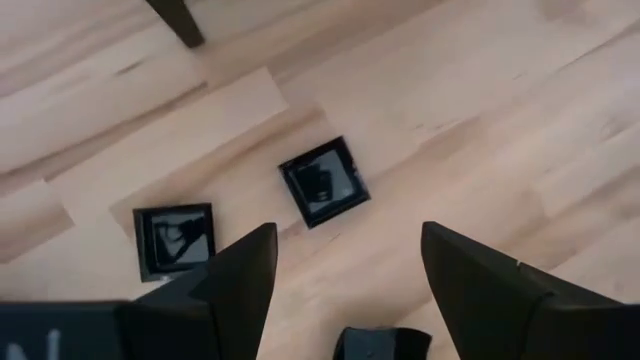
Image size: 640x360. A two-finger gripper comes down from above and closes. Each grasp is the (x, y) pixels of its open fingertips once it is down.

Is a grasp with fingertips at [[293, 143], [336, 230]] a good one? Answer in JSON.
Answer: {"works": true}

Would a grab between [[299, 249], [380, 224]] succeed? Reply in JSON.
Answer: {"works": false, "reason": "misses"}

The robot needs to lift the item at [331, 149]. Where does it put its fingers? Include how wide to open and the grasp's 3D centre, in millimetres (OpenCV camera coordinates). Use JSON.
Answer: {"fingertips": [[282, 204], [364, 162]], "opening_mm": 84, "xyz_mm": [2, 0, 294]}

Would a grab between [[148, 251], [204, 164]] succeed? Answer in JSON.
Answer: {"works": false, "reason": "finger_hits_object"}

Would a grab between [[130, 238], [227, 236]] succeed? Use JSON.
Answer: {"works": true}

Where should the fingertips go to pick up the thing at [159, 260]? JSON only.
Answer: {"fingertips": [[128, 243], [228, 234]]}

